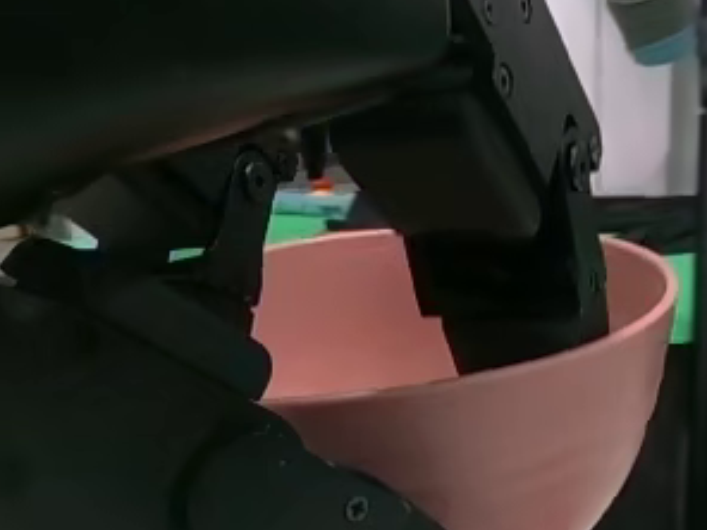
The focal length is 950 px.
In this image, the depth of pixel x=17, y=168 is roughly 0.07 m.
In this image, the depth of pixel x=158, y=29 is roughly 0.07 m.
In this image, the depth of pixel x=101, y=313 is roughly 0.09 m.
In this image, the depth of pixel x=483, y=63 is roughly 0.11 m.
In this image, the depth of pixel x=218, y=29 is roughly 0.07 m.
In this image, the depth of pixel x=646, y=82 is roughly 1.89 m.
